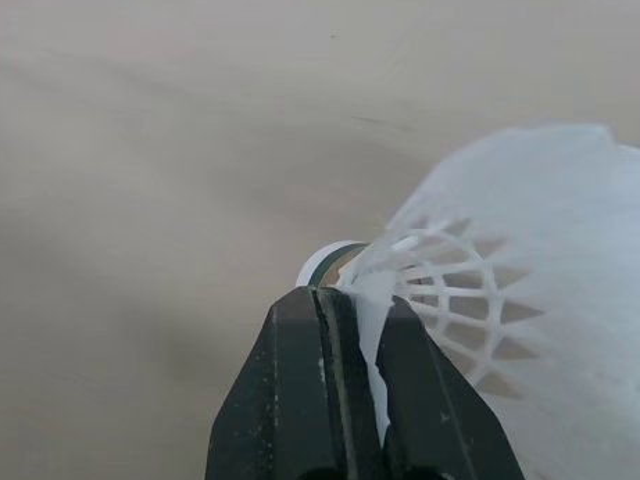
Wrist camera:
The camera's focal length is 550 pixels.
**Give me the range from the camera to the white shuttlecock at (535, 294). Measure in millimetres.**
I'd say 111 mm.

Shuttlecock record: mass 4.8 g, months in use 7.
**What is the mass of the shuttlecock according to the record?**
The record gives the shuttlecock's mass as 4.8 g.

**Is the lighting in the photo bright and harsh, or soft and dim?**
The lighting is soft and rather dim.

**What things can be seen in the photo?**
A shuttlecock, gripper jaws and a plain pale surface.

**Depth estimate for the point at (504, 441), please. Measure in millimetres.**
It's about 63 mm away.

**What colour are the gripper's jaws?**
The gripper's jaws are black.

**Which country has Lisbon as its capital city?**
Lisbon is the capital city of Portugal.

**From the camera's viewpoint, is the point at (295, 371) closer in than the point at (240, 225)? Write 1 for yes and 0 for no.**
1

